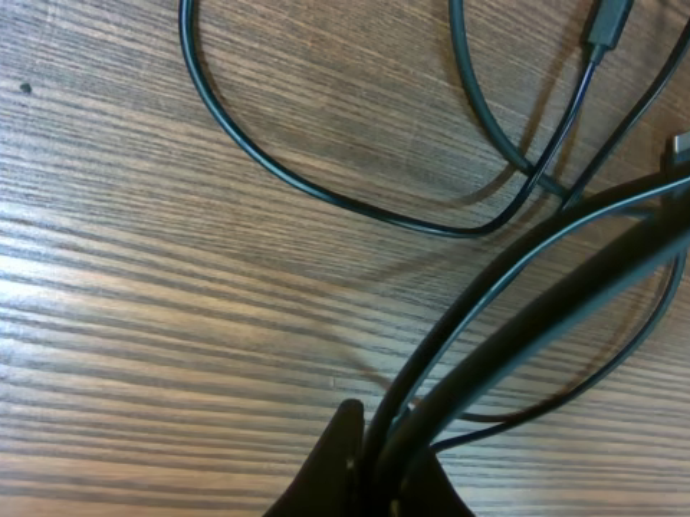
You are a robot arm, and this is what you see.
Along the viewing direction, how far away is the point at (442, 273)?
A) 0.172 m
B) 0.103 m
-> A
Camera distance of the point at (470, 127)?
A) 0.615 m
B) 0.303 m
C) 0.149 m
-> C
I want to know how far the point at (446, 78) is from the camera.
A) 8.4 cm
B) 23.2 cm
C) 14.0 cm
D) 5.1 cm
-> C
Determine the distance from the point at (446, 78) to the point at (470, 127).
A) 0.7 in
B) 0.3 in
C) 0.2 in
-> A
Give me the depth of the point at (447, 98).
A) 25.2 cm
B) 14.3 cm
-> B
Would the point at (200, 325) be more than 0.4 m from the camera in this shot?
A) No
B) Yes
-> A
